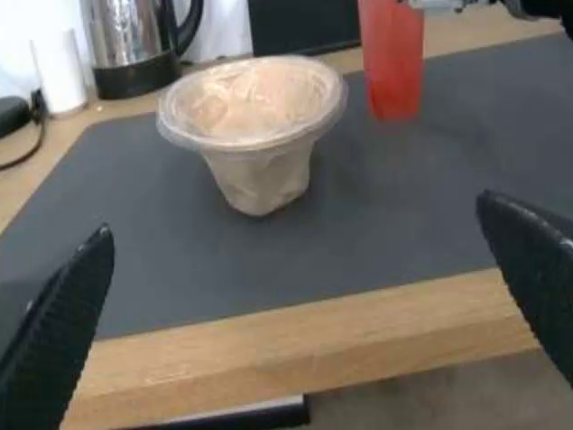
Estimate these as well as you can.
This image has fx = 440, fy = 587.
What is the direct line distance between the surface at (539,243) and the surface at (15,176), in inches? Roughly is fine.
About 22 inches.
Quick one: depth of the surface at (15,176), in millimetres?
About 509 millimetres.
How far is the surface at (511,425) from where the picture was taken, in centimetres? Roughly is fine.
About 124 centimetres.
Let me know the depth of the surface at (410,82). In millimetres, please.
About 458 millimetres.
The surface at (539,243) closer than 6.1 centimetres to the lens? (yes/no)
No.
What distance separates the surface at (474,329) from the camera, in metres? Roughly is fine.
About 0.23 metres.
